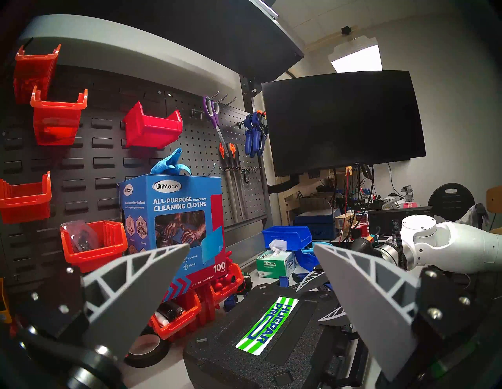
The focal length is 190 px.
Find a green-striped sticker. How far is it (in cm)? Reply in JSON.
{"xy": [253, 343], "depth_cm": 26.3}
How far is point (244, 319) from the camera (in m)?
0.327
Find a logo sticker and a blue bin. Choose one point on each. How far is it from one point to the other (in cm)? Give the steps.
Logo sticker: at (166, 185), depth ≈ 34.5 cm
Blue bin: at (297, 237), depth ≈ 73.7 cm
Difference in the image plane ≈ 38.4 cm
Depth difference = 73.7 − 34.5 = 39.2 cm
Straight-line distance = √(difference in the image plane² + depth difference²) = √(38.4² + 39.2²) = 54.9 cm
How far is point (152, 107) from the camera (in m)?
0.540
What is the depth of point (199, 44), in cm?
63.4
